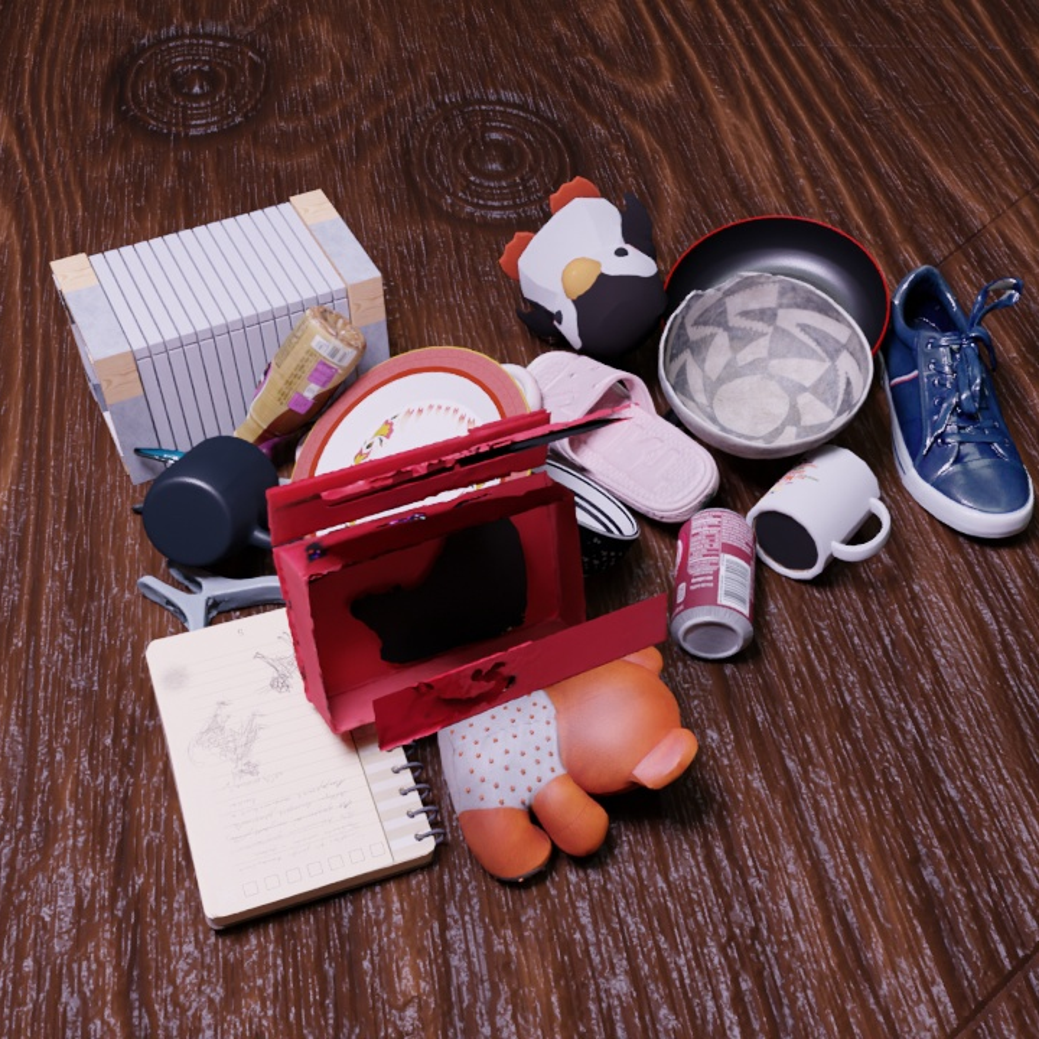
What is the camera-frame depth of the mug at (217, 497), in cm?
106.0
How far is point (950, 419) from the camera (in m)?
1.107
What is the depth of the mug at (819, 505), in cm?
108.3
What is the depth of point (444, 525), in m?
0.817
